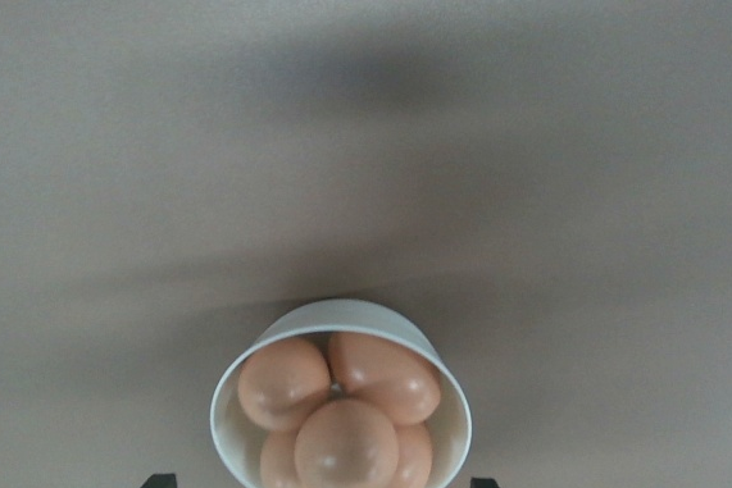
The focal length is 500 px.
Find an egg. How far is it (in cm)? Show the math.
Position in the image: (376, 370)
Edges: (329, 340), (436, 407)
Size in pixels = sqrt((436 - 329)^2 + (407 - 340)^2) = 126 px
Real size: about 5.8 cm
Depth = focal length * real size / size in pixels = 500 * 5.8 / 126 = 23.0 cm
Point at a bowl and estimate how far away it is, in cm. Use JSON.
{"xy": [330, 313], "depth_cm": 22.6}
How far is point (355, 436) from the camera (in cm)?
20.9
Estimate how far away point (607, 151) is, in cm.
20.9
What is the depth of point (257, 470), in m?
0.25
